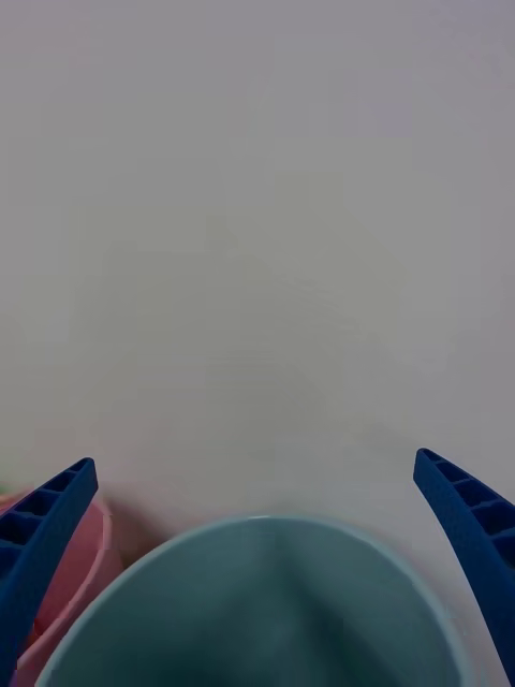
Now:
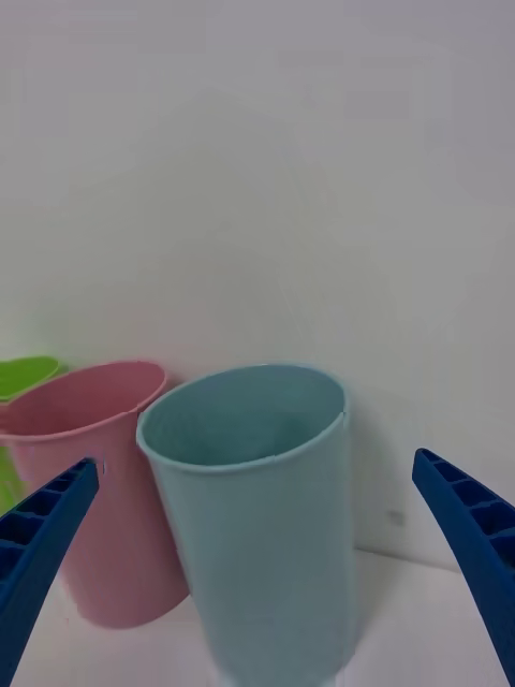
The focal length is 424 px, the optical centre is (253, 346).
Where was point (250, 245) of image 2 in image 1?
[232, 312]
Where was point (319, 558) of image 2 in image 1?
out of view
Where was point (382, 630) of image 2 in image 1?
out of view
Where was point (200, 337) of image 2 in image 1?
[163, 455]
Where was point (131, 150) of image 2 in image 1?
[15, 157]
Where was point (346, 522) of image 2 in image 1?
out of view
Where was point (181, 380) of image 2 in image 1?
[143, 513]
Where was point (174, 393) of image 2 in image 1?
[111, 601]
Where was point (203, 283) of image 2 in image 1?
[158, 374]
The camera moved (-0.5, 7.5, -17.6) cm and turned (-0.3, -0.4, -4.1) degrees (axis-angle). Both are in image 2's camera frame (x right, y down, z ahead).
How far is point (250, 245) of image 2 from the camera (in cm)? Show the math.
Match in image 1: (232, 312)
Lens distortion: small
Corrected for the turn = (232, 312) rotated by (0.3, 0.4, 4.1) degrees = (238, 308)
Shift in y = 308 − 245 = 63 px
Pixels from centre = 308 − 346 = -38 px
Depth = (focal length × move down − pixels from centre × move ahead) / shift = (424 × 7.5 − (-38) × (-17.6)) / 63 = (3180 − 668.8) / 63 = 2511.2 / 63 = 39.9 cm
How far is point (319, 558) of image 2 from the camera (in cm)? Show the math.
Match in image 1: out of view, so can't triangulate
Depth by eye ≈ 30.4 cm
